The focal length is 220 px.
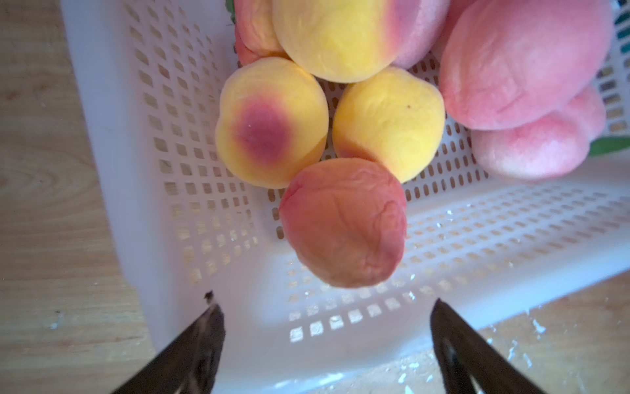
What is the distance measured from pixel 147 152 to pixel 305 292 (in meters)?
0.107

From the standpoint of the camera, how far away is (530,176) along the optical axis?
0.559 ft

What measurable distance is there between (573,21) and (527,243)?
11.2 cm

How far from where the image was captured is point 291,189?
4.90 inches

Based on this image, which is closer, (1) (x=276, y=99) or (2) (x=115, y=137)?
(2) (x=115, y=137)

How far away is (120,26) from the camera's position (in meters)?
0.096

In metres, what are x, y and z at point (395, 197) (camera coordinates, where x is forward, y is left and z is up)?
(0.116, -0.041, -0.003)

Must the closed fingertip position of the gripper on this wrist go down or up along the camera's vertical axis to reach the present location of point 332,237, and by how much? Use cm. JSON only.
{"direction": "up", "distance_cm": 2.9}

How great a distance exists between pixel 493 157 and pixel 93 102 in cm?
25.0

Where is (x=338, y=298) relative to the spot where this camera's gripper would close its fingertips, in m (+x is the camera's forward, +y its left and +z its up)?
(0.030, -0.011, -0.007)

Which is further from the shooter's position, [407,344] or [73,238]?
[73,238]

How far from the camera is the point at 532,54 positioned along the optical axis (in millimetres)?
112

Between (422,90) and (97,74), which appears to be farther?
(422,90)

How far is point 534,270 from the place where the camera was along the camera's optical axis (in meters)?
0.115

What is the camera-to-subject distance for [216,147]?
147mm

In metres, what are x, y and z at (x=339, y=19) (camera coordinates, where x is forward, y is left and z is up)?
(0.105, -0.010, 0.076)

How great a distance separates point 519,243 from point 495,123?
0.238 ft

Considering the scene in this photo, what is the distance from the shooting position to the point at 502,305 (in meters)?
0.109

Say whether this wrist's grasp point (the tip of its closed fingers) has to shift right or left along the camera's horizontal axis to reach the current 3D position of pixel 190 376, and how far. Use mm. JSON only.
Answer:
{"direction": "left", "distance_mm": 46}

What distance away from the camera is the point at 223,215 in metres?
0.140

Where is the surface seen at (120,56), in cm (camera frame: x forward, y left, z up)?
(9.5, 8.5, 5.4)

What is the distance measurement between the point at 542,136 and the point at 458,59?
0.275ft

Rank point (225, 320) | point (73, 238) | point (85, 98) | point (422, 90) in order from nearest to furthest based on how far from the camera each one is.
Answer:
point (85, 98) < point (225, 320) < point (422, 90) < point (73, 238)

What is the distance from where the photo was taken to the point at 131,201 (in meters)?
0.092

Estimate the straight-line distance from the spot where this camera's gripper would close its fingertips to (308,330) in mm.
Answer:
19

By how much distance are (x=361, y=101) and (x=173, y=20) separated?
121 millimetres

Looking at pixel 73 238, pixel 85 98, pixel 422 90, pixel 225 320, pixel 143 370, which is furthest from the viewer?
pixel 73 238
